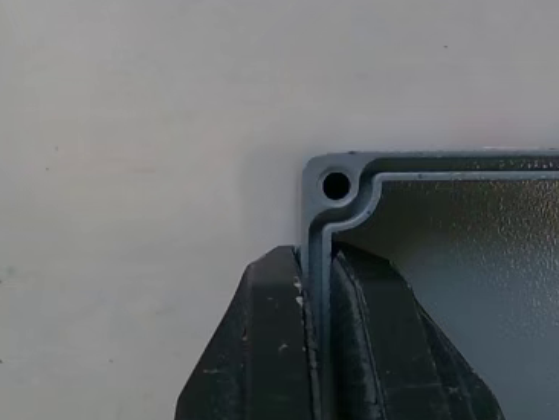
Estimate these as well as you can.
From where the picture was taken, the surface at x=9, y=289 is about 0.101 m away.
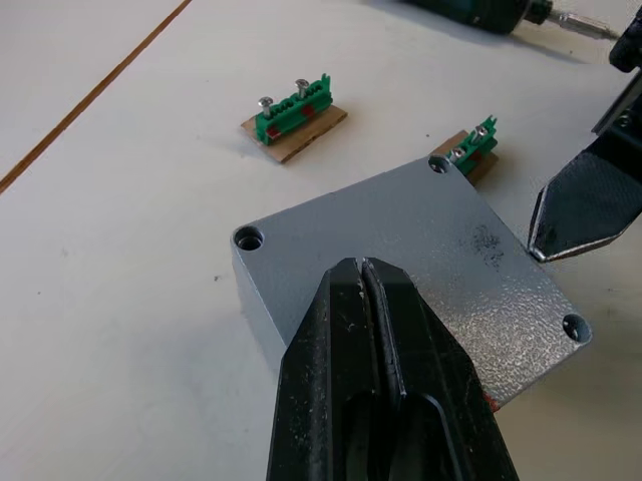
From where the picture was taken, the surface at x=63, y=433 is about 0.123 m away.
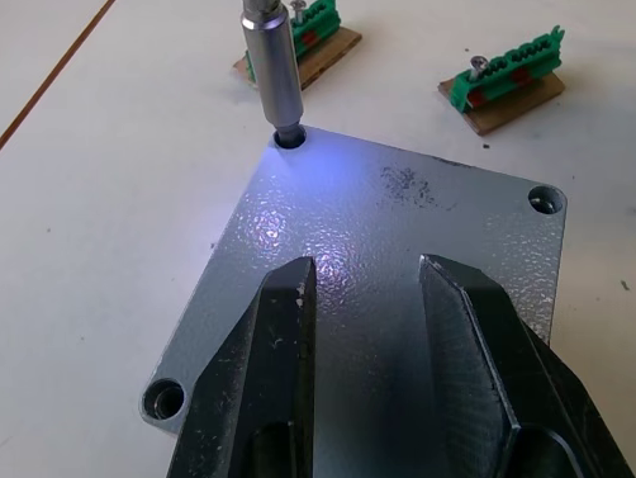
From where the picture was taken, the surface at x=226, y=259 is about 0.110 m away.
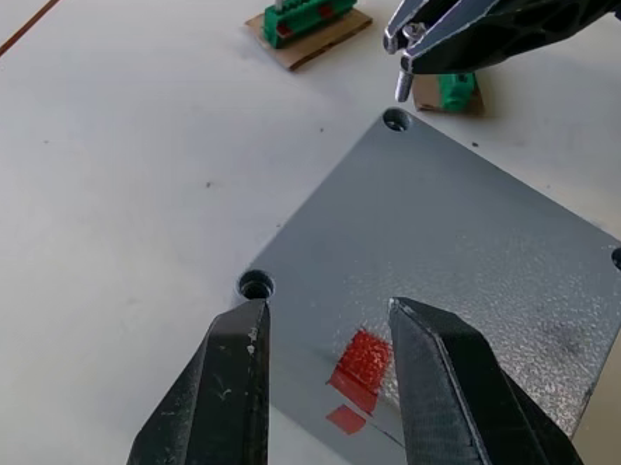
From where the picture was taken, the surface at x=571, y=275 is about 0.131 m away.
